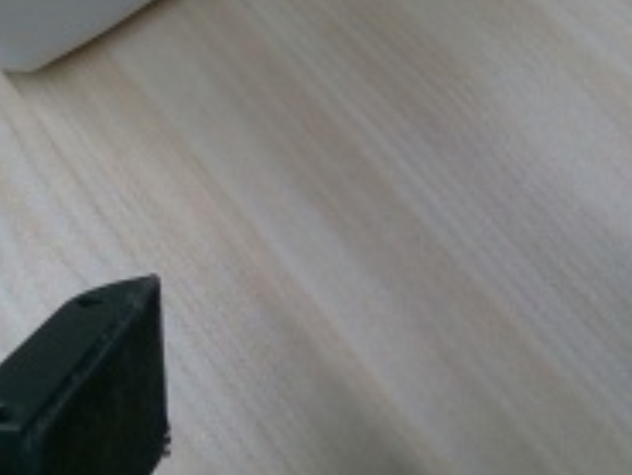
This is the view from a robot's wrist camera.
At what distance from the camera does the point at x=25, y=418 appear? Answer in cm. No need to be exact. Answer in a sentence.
It's 7 centimetres away.
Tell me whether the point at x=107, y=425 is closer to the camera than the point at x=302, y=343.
yes
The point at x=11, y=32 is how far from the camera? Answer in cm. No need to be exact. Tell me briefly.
Looks like 15 centimetres.
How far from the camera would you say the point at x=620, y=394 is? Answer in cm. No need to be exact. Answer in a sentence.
It's 14 centimetres away.
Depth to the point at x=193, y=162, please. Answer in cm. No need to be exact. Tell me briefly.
Approximately 16 centimetres.
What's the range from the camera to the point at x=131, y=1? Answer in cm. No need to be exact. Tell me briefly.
Estimated at 17 centimetres.
